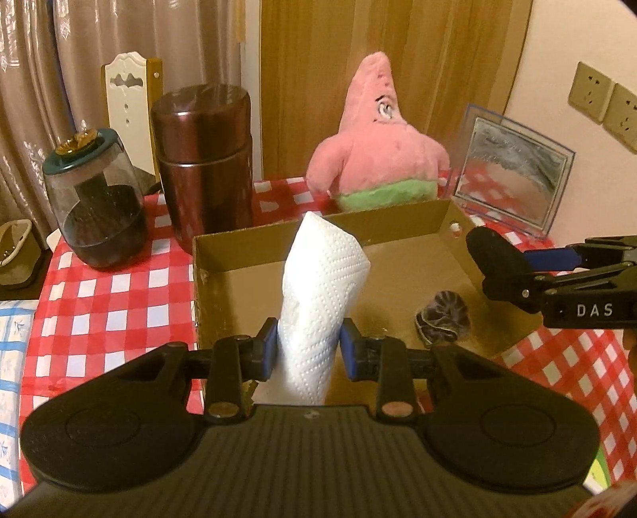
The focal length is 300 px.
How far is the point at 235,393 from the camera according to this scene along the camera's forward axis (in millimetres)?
67

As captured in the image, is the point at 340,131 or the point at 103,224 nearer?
the point at 103,224

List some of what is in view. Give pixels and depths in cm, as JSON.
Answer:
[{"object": "brown metal canister", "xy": [205, 167], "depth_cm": 28.1}, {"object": "shallow cardboard box", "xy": [247, 245], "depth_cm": 32.4}, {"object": "folded white paper towel", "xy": [318, 287], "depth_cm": 14.1}, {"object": "teal lid", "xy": [102, 144], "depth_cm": 25.3}, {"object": "dark fluffy scrunchie", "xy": [442, 316], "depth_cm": 28.0}, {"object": "sponge", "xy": [493, 255], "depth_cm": 17.9}]

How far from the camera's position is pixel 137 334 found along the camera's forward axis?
274 mm

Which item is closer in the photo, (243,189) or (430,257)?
(243,189)

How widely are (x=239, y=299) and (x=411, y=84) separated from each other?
41.6 centimetres

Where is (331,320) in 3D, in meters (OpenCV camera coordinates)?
(0.010, 0.031, 0.135)

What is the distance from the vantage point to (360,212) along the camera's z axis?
0.341m

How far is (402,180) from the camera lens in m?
0.345

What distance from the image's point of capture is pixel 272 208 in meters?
0.430

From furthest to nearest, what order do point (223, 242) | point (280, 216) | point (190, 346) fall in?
point (280, 216), point (223, 242), point (190, 346)

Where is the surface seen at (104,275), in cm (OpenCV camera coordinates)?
(-26.9, 3.1, 32.0)

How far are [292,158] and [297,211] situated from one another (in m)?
0.101

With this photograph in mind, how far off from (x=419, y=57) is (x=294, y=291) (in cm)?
44.1

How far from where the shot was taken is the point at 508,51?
0.372m

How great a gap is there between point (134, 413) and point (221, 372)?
29 mm

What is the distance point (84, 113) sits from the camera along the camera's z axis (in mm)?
901

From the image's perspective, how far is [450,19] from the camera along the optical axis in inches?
12.81
